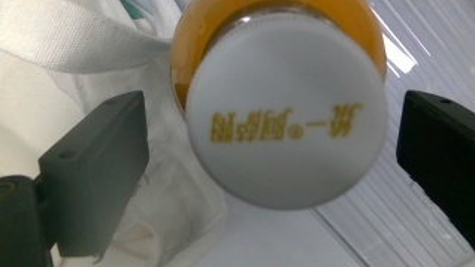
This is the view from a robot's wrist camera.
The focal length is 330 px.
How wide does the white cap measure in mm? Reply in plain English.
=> The white cap measures 29 mm across.
